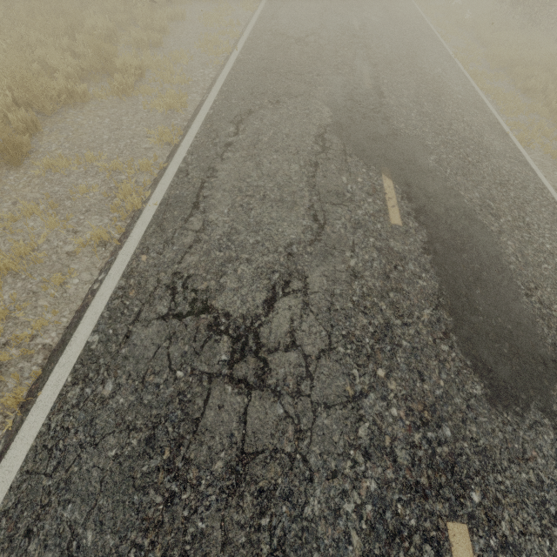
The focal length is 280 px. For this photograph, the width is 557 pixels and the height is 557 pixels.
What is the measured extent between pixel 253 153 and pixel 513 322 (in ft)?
15.2

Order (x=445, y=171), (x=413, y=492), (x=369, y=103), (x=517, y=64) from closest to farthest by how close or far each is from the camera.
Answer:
(x=413, y=492)
(x=445, y=171)
(x=369, y=103)
(x=517, y=64)

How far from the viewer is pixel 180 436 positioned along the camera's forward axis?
95.4 inches

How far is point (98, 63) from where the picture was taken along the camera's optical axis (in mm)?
6273

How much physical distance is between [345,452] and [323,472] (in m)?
0.26

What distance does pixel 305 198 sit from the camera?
14.4 ft

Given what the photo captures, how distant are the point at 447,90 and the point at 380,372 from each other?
8.84 m

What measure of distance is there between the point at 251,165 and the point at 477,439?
15.4ft

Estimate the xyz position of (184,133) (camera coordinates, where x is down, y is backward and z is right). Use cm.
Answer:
(-273, -525, -178)

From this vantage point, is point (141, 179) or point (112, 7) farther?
point (112, 7)

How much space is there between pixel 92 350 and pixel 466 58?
594 inches

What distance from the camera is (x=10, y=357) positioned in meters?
2.75

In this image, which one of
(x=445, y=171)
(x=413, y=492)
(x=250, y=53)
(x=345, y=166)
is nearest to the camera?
(x=413, y=492)

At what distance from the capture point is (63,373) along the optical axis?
265 cm

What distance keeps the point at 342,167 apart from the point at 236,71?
14.3ft

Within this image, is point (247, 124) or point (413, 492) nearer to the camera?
point (413, 492)

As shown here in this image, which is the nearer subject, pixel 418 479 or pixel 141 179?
pixel 418 479

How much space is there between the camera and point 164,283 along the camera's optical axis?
3.30 meters

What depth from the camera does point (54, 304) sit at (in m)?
3.16

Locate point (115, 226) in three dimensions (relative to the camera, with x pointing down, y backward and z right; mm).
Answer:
(-681, -3664, -2147)

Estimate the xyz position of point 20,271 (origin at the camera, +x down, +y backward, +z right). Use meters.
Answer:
(-0.09, -3.37, -3.12)

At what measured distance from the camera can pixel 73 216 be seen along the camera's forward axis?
395 cm

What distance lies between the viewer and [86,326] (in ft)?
9.62
